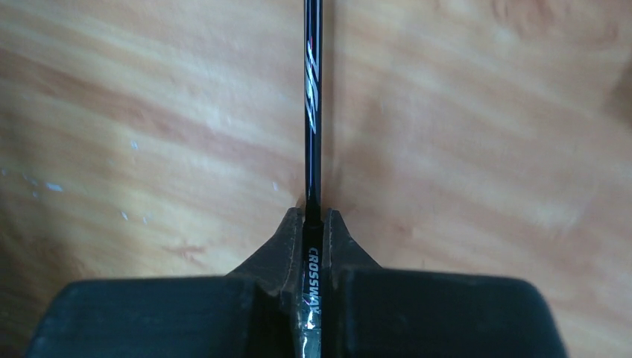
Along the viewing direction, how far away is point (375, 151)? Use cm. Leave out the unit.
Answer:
14
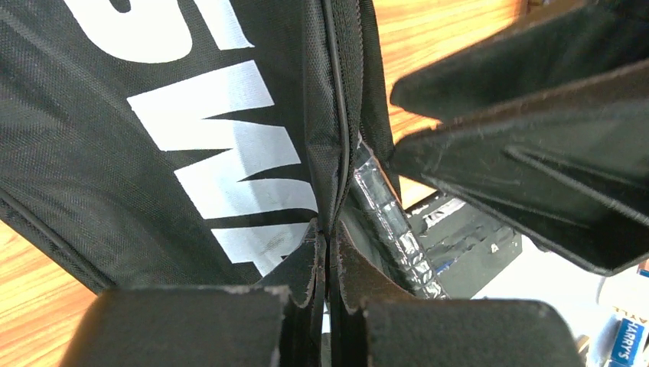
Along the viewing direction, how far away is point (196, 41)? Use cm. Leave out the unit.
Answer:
13
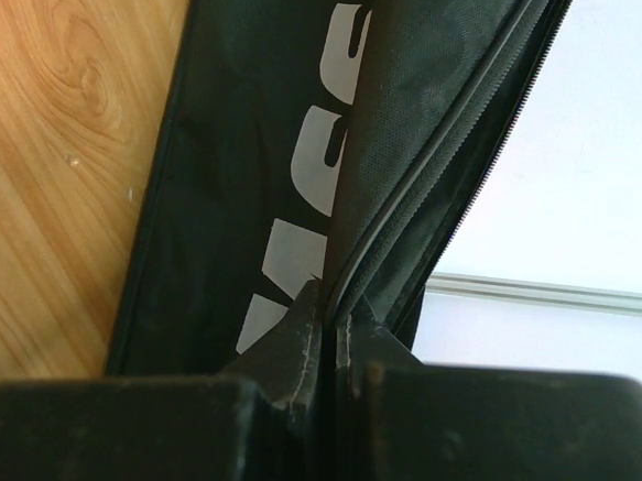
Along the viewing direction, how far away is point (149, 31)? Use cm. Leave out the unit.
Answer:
18
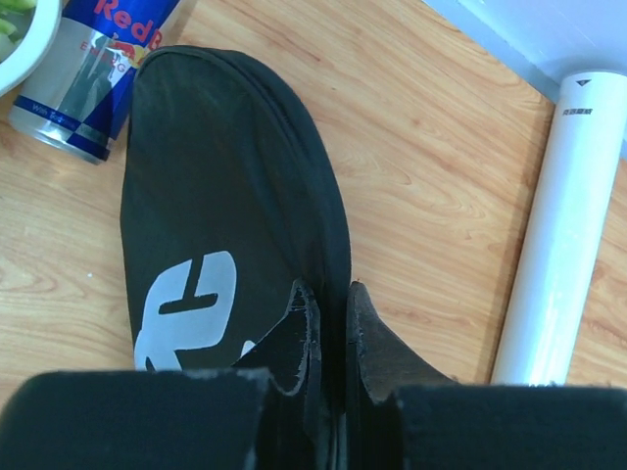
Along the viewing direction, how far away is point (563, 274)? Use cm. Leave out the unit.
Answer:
38
